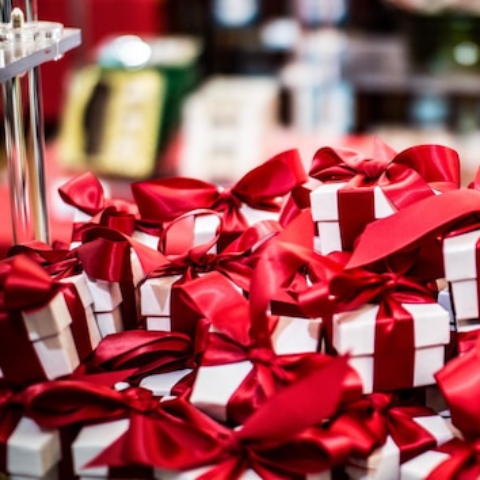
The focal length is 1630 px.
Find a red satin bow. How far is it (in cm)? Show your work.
Location: (221, 200)
Endpoints: (138, 209), (307, 179)
Apparent size = √((307 - 138)² + (209 - 179)²) = 172 px
True size ≈ 9.2 cm
Distance = focal length × true size / apparent size = 1630 × 9.2 / 172 = 87.2 cm
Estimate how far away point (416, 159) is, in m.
0.847
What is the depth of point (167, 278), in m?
0.814
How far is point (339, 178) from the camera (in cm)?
83.8
